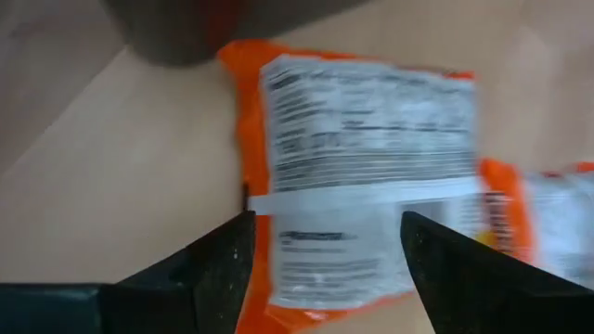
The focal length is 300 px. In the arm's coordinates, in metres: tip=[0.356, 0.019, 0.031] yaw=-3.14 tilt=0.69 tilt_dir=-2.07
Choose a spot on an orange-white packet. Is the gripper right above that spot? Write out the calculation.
Orange-white packet: at (539, 202)
Going straight down, the gripper lands at: (324, 222)
Offset right in the picture ≈ 0.137 m
Offset up in the picture ≈ 0.015 m
Picture right, in the arm's axes = (cos(yaw), sin(yaw)) = (cos(-3.14), sin(-3.14)) = (-1.000, -0.002)
Picture up, in the arm's axes = (-sin(yaw), cos(yaw)) = (0.002, -1.000)
Move = offset right · picture right + offset up · picture up = 0.137 · (-1.000, -0.002) + 0.015 · (0.002, -1.000) = (-0.137, -0.015) m
Goal = tip + move = (0.356, 0.019) + (-0.137, -0.015) = (0.219, 0.004) m
Distance to move = √((-0.137)² + (-0.015)²) = 0.138 m
Lined up (within 0.02 m)? 0.138 ≥ 0.02, so no
